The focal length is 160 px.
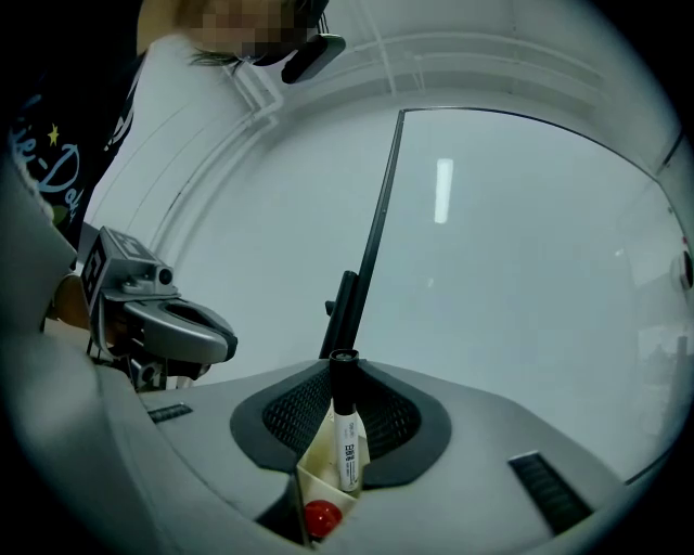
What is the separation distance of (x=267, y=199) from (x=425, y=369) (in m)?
1.263

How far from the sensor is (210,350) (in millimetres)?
101

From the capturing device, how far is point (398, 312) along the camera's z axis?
7.83 inches

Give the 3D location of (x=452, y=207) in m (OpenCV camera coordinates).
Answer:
(0.162, -0.107, 0.217)

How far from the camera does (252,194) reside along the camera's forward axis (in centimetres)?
115.8

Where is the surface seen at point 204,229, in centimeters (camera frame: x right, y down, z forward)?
(-122.5, -40.9, 110.7)

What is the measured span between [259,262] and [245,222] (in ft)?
1.491

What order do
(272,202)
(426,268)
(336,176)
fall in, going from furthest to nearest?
(272,202), (336,176), (426,268)

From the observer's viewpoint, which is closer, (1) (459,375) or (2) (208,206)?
(1) (459,375)

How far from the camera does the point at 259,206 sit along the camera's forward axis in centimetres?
103.1

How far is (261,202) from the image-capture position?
3.419 feet

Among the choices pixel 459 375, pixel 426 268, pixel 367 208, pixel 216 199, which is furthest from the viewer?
pixel 216 199

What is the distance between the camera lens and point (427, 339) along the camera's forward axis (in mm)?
176

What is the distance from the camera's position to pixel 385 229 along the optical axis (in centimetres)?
24.5

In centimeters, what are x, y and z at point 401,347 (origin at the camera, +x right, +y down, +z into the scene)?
(6.5, 8.5, 18.3)

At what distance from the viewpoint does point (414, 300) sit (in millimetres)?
197

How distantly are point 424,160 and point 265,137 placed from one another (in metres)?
2.020

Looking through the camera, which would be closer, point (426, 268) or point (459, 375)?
point (459, 375)

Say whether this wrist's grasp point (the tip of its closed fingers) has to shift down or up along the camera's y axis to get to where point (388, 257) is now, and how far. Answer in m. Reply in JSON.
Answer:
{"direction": "up", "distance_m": 0.081}

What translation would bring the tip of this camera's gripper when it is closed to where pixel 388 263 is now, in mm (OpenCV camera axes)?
(64, -71, 118)

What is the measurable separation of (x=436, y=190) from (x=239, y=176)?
70.41 inches

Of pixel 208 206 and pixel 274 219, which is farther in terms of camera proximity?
pixel 208 206

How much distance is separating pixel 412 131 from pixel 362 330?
18.15 inches

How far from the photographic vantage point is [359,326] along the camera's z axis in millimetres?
208

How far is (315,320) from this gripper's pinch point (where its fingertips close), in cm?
49.9

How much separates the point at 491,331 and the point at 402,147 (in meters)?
0.383

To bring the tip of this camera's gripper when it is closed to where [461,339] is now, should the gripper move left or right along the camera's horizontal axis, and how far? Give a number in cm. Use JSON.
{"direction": "right", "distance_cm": 13.9}
